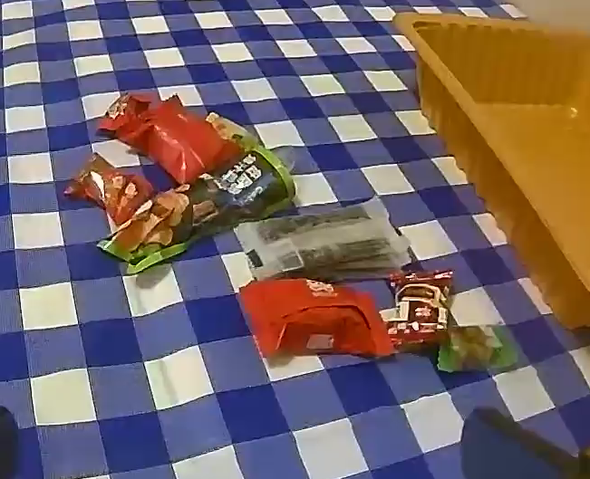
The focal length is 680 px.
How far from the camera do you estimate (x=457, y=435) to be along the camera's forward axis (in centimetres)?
30.7

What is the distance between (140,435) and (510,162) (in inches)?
9.42

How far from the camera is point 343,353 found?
0.331 metres

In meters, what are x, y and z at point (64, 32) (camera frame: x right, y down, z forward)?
(-0.186, -0.171, 0.513)

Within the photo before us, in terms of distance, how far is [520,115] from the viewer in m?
0.522

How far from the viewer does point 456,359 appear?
0.324 metres

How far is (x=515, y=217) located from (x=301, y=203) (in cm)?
12.9

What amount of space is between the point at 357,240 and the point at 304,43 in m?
0.250

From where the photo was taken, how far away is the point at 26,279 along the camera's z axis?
33.5 cm

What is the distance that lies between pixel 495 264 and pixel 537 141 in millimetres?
158

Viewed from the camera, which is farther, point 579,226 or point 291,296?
point 579,226

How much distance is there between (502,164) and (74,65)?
318 millimetres

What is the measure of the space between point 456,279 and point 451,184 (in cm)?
8.8

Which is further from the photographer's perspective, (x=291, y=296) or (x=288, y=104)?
(x=288, y=104)

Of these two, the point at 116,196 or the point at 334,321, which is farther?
the point at 116,196

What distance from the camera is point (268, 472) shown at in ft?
0.920

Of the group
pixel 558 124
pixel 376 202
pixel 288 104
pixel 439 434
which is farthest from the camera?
pixel 558 124

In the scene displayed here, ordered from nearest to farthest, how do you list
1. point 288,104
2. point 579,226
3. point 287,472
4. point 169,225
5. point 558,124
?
point 287,472
point 169,225
point 579,226
point 288,104
point 558,124

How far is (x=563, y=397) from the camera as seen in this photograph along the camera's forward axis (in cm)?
33.1

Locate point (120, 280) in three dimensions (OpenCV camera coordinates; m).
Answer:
(-0.092, 0.021, 0.347)

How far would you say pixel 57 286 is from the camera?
336 millimetres

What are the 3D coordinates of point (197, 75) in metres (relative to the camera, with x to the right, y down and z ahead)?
(-0.072, -0.123, 0.491)

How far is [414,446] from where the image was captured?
30.0 cm
